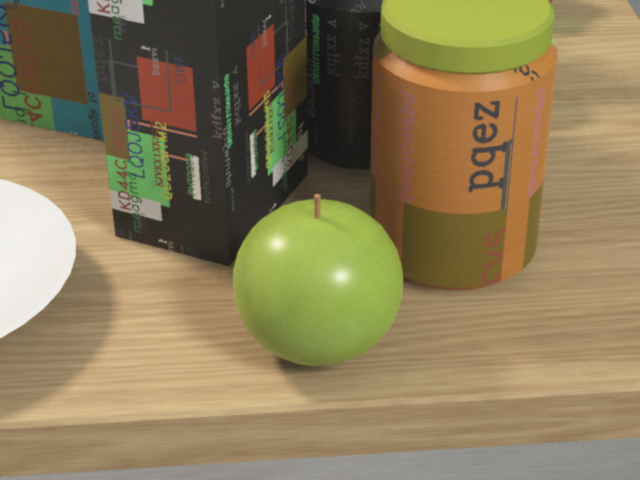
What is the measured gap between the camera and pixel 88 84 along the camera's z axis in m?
0.678

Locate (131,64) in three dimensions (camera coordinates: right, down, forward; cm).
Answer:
(-8.1, -7.5, 56.1)

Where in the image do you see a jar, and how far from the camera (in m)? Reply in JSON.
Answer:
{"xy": [461, 135], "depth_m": 0.534}

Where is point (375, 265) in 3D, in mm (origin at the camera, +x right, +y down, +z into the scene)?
(22, 10, 513)

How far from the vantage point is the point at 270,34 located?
584mm

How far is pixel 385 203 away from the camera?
1.886ft

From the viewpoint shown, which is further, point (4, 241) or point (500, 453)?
point (500, 453)

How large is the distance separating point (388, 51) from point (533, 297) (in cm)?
13.0

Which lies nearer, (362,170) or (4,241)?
(4,241)

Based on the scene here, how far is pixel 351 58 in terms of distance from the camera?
2.065 feet

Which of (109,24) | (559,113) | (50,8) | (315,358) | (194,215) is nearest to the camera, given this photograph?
(315,358)

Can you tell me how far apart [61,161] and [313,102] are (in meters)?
0.137

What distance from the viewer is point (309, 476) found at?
1.360 meters

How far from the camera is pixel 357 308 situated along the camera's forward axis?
508 millimetres

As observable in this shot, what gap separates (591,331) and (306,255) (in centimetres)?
13.8

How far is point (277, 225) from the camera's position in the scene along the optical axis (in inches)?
20.47

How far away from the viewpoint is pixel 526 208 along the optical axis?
56.9 cm

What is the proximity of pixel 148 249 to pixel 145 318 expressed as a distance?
52 millimetres
